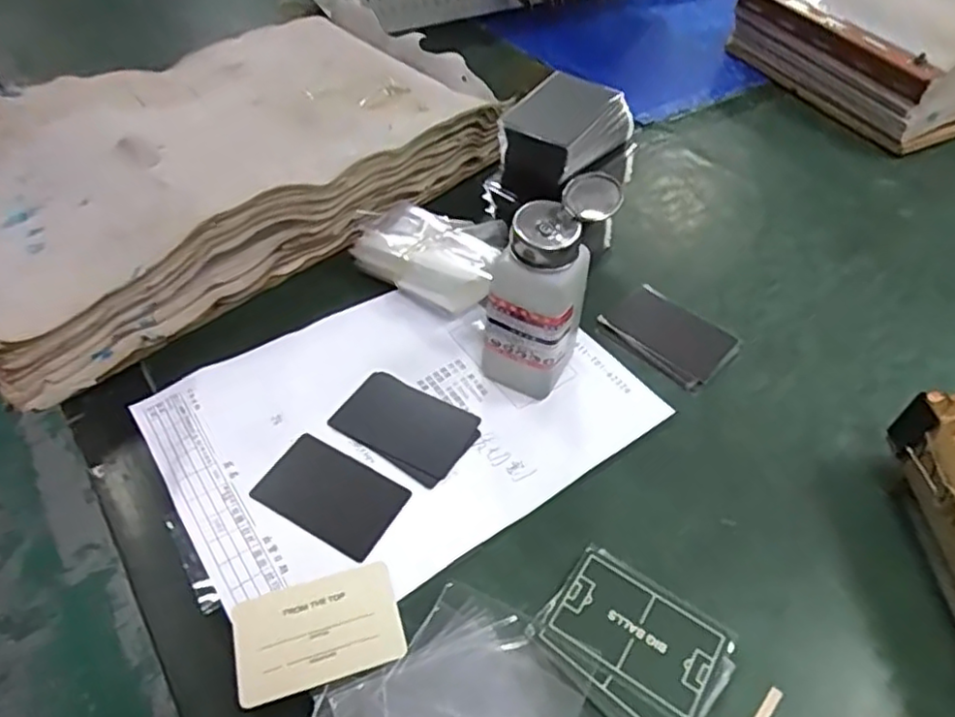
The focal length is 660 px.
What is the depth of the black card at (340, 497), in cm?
40.5
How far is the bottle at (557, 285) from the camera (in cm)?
43.4
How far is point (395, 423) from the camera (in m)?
0.45
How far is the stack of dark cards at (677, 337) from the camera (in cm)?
50.3
